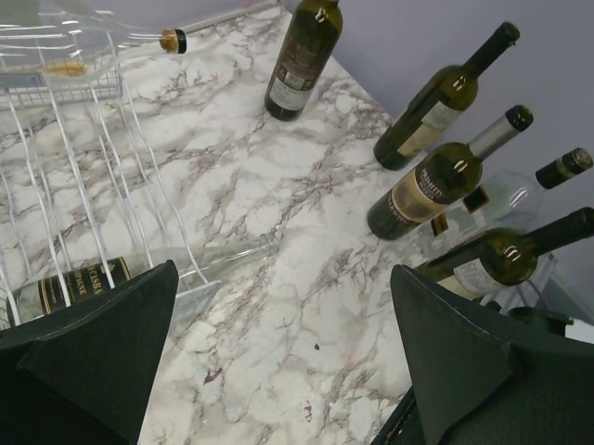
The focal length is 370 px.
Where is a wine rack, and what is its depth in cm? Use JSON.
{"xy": [30, 106], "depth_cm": 50.9}
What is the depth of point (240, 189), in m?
0.57
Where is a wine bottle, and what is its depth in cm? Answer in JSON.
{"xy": [448, 93], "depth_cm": 53.7}
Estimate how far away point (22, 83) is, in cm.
39.0
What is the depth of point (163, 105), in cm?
58.8
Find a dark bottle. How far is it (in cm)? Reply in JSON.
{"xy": [314, 31], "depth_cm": 50.1}
